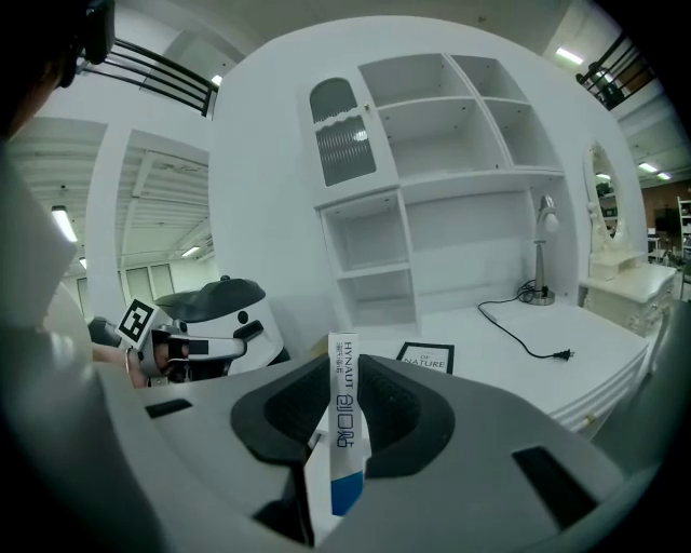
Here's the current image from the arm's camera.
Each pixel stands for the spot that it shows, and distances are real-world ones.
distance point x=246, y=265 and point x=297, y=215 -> about 21.2 inches
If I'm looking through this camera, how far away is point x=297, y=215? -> about 34.1 inches
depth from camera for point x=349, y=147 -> about 18.6 inches
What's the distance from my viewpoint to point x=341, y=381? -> about 4.0 inches
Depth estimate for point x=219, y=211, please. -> about 43.0 inches
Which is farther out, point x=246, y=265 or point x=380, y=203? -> point x=246, y=265
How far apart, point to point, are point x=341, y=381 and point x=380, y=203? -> about 23.0 inches
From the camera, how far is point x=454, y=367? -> about 12.9 inches
